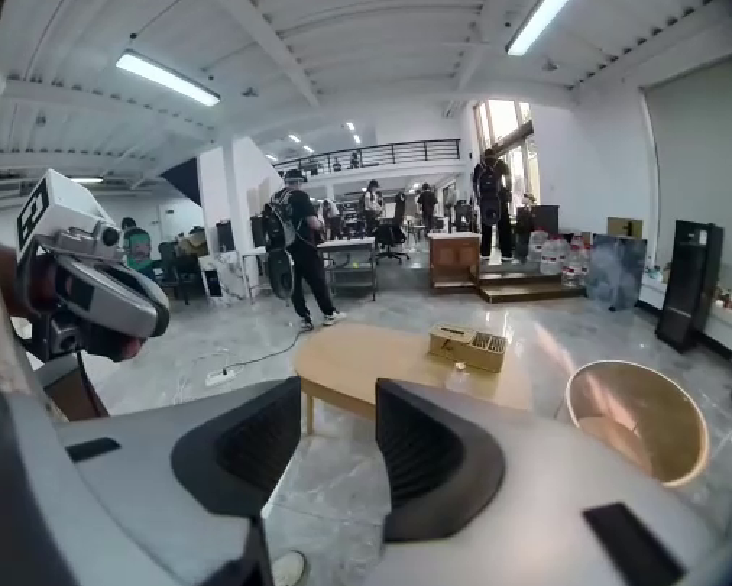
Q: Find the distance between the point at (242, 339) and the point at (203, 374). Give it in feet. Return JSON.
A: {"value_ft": 2.1}
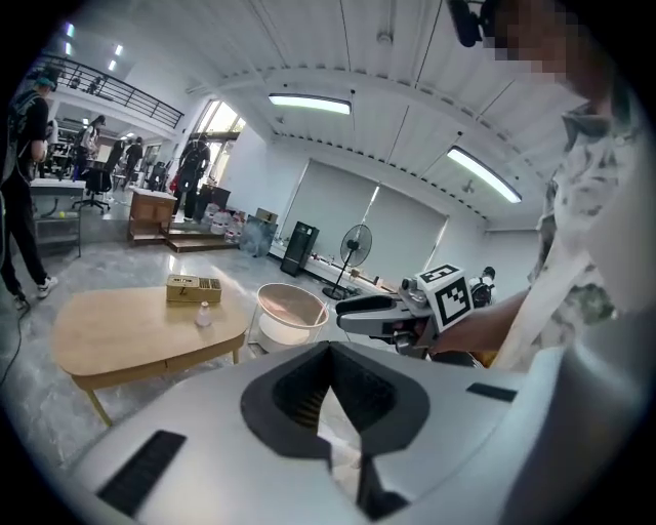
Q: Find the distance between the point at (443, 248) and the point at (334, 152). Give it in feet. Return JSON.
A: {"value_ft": 11.7}
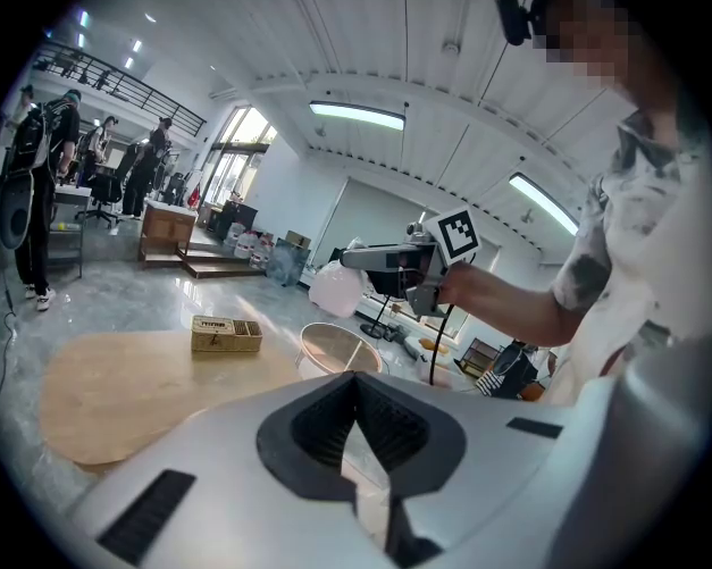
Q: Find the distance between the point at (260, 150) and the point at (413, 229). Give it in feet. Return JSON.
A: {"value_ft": 21.6}
